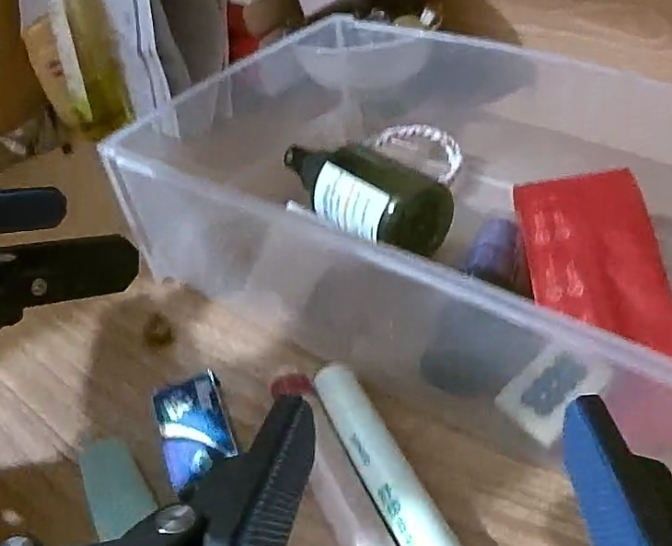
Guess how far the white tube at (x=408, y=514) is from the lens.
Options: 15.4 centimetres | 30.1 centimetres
15.4 centimetres
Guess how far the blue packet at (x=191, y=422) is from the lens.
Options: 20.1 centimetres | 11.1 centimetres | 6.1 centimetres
20.1 centimetres
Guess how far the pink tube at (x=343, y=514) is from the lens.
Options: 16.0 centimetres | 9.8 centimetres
16.0 centimetres
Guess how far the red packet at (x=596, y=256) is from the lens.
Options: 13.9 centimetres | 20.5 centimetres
20.5 centimetres
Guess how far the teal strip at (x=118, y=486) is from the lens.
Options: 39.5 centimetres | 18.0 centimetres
18.0 centimetres
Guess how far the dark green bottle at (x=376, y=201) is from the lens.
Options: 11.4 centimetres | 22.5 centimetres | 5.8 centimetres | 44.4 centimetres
22.5 centimetres
